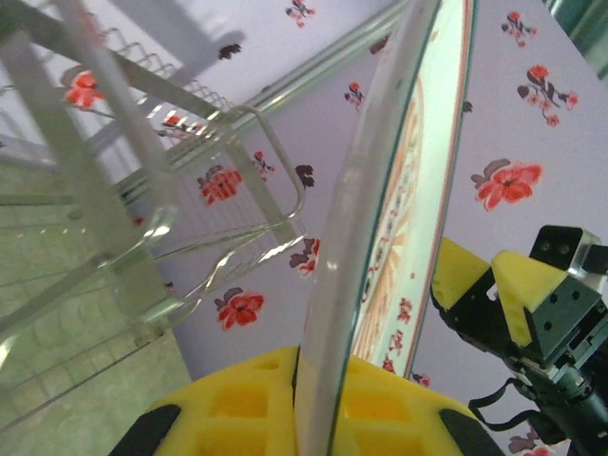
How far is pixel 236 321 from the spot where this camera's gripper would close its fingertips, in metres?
0.74

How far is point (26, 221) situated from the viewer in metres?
0.60

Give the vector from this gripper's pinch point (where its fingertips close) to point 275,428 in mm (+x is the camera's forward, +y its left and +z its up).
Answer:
(-38, 6, -1)

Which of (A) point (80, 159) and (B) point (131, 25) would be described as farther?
(B) point (131, 25)

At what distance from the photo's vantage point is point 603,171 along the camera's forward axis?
63.2 centimetres

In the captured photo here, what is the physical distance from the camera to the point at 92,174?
251mm

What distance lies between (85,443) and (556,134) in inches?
35.21

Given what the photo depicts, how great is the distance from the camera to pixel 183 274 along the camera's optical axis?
849 millimetres

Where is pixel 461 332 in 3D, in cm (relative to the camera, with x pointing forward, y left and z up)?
(32.4, -13.7, -9.1)

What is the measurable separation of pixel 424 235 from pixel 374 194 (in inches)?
5.43

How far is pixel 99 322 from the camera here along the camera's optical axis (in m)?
0.63

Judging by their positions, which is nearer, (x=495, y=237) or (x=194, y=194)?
(x=495, y=237)

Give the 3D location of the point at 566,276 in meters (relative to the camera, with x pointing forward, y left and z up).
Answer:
(0.238, -0.169, -0.032)

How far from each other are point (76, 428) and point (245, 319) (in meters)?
0.35

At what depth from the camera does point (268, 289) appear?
0.79 metres

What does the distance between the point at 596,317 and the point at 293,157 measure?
0.62m

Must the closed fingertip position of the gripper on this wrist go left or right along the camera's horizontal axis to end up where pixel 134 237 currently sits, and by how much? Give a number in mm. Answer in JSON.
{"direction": "left", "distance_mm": 103}

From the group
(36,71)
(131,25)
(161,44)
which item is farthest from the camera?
(161,44)

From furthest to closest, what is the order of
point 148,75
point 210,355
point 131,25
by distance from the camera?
point 210,355, point 131,25, point 148,75

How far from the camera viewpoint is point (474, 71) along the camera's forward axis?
0.70 metres

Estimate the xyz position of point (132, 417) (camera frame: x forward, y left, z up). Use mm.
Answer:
(594, 276, -305)

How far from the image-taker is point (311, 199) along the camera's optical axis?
77.6 centimetres

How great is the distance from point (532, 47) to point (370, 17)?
304mm

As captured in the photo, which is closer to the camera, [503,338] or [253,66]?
[503,338]

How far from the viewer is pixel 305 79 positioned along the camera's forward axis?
30.17 inches

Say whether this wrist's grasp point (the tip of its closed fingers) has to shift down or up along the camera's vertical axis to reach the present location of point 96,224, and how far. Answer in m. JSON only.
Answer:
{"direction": "up", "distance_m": 0.032}

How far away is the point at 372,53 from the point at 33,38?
0.63m
